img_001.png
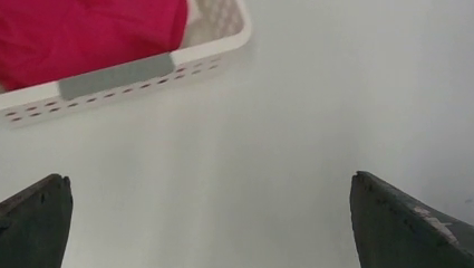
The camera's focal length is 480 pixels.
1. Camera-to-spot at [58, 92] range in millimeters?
316
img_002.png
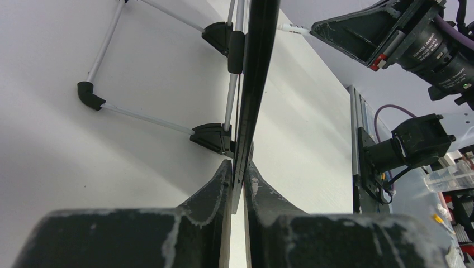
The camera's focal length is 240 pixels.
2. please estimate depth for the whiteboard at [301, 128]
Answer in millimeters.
414
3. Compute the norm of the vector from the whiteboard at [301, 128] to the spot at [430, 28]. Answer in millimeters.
211
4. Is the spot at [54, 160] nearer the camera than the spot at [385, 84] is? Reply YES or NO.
YES
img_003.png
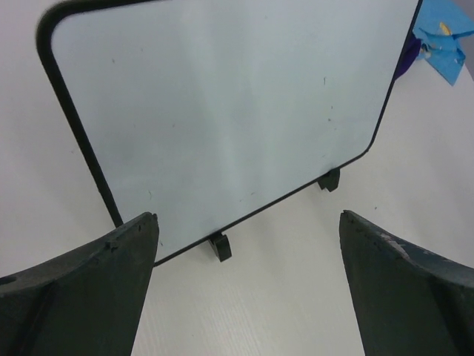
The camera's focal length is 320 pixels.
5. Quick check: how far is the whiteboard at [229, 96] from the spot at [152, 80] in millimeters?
55
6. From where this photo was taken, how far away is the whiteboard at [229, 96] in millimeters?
216
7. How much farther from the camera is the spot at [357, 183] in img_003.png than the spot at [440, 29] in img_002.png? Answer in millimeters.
134
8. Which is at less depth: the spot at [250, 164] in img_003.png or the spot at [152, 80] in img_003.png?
spot at [152, 80] in img_003.png
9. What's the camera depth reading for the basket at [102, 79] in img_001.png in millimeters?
322
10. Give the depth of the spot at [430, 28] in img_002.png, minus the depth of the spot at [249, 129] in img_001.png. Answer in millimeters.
-145
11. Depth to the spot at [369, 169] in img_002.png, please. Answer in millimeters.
506
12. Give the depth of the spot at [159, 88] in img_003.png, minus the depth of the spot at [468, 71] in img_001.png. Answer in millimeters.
-283
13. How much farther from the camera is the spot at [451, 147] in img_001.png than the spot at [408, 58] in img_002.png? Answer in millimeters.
152
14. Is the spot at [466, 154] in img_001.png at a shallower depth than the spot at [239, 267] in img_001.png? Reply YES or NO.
NO
